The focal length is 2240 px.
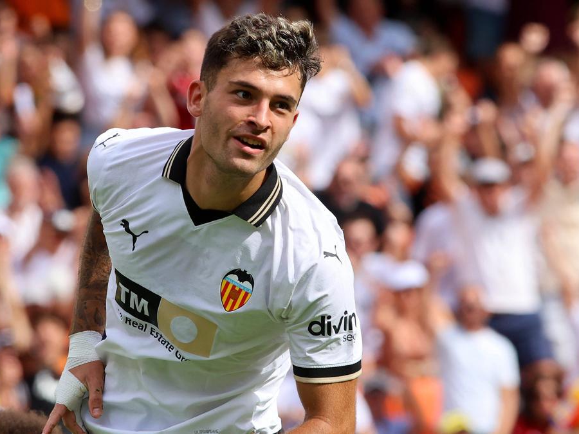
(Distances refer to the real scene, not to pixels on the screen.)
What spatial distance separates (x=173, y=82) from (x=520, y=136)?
372 cm

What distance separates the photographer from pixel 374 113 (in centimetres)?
2212

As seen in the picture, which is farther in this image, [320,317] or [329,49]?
[329,49]

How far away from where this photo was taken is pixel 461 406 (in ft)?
59.6

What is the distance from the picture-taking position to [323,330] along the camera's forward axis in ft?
24.3

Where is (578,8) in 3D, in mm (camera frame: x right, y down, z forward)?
(3317, -2396, 25769)

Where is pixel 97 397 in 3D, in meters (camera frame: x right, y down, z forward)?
(-0.71, 0.66, 8.27)

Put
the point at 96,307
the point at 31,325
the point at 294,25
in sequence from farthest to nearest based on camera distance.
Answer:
the point at 31,325 > the point at 96,307 > the point at 294,25

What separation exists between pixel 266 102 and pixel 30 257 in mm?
11109

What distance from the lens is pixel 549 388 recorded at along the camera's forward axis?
18.3m

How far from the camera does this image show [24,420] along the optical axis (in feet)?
27.9

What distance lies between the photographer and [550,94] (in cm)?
2205

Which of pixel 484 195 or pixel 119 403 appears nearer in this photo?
pixel 119 403

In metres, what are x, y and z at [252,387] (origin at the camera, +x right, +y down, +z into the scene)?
(-0.13, 0.61, 8.02)

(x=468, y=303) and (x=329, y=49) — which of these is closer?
(x=468, y=303)

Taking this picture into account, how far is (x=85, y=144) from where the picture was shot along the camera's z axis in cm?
1977

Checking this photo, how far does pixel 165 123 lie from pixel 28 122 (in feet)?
4.27

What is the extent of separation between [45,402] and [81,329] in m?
7.63

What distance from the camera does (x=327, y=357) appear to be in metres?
7.42

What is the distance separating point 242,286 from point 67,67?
13.0m

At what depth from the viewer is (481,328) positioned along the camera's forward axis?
61.5 ft

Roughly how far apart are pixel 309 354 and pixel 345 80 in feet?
46.6

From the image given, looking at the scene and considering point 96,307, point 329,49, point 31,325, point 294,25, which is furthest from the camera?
point 329,49
